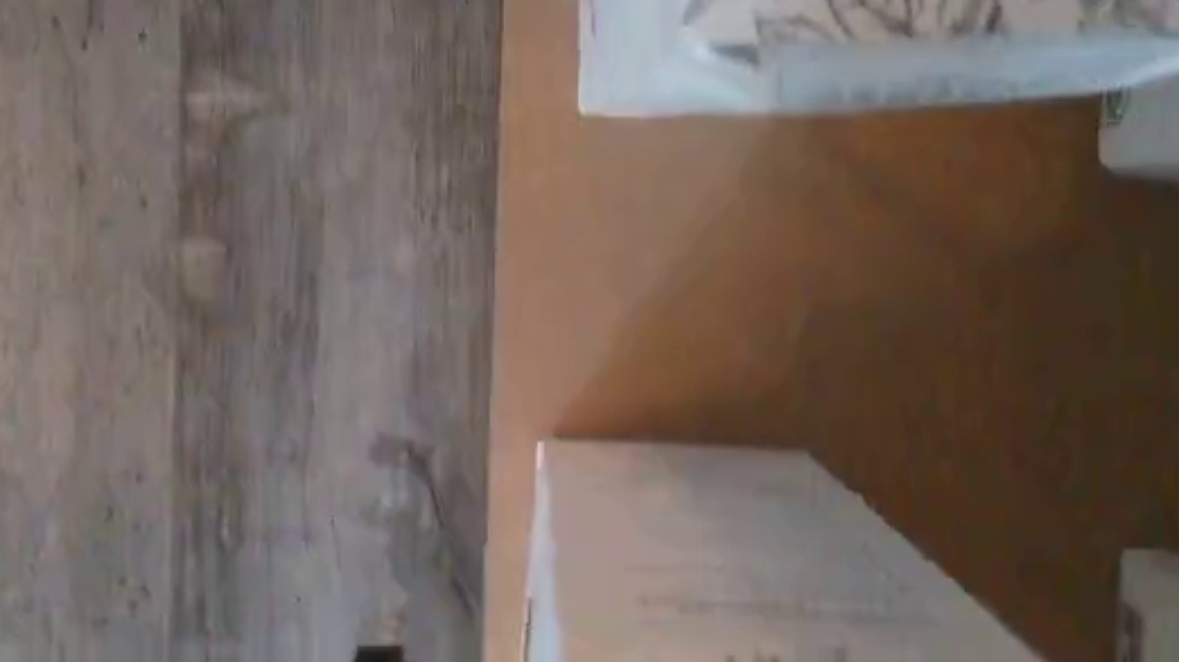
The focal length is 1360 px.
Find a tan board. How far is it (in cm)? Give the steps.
Position in the image: (789, 260)
Edge pixels: (502, 122), (1094, 122)
Size in the image = 1094 - 502 = 592 px
Physical size ~ 14.3 cm
Depth = focal length * physical size / size in the image = 1360 * 14.3 / 592 = 32.9 cm
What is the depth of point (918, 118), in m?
0.331
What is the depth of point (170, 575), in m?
0.397
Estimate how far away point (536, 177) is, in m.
0.331
